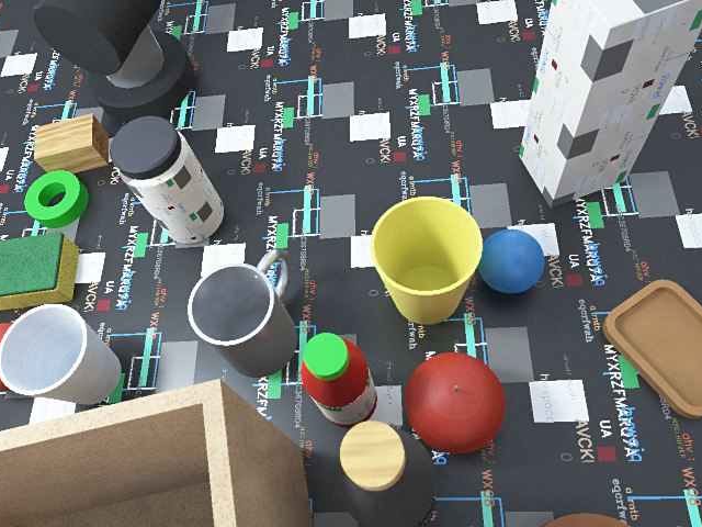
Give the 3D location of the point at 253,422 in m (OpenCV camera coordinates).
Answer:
(-0.060, 0.098, 0.371)

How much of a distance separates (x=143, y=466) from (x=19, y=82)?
579 mm

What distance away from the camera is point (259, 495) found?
34.1 centimetres

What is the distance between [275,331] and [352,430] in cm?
21.5

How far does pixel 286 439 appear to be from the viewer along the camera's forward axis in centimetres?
46.3

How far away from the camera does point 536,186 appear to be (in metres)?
0.599

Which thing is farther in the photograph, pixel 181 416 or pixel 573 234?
pixel 573 234

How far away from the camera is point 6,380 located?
48.1 cm

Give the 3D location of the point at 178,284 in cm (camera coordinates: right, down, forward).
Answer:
(-17.3, 2.1, 60.0)

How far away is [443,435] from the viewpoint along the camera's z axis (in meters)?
0.449

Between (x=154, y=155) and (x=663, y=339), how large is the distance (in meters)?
0.458

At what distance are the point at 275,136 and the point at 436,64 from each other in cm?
19.9

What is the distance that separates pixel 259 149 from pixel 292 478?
1.185ft

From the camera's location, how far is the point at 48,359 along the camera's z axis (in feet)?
1.783

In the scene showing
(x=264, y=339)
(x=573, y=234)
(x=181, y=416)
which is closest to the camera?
(x=181, y=416)

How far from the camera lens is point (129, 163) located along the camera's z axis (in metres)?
0.507

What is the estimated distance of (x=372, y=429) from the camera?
0.287 meters

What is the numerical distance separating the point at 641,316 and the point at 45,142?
62.8cm

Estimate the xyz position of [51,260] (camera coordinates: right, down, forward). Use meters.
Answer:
(-0.297, -0.003, 0.588)

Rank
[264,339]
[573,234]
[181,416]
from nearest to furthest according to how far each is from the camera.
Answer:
[181,416] → [264,339] → [573,234]

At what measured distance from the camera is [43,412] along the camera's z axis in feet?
1.828
